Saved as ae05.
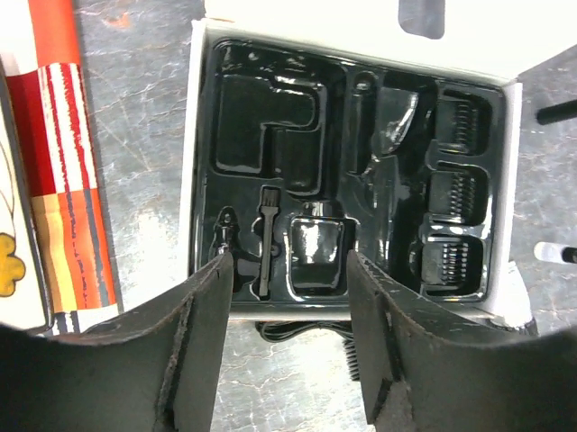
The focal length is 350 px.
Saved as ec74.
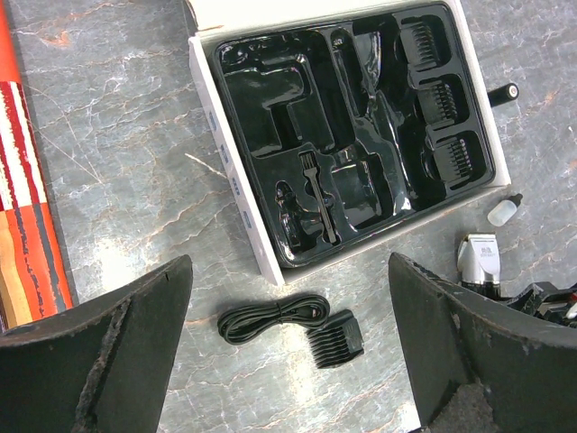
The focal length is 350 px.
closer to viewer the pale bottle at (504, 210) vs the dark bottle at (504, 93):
the dark bottle
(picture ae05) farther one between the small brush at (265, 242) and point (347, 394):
point (347, 394)
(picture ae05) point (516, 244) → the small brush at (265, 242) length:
290 mm
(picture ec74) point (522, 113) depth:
462 mm
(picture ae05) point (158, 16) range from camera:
287 mm
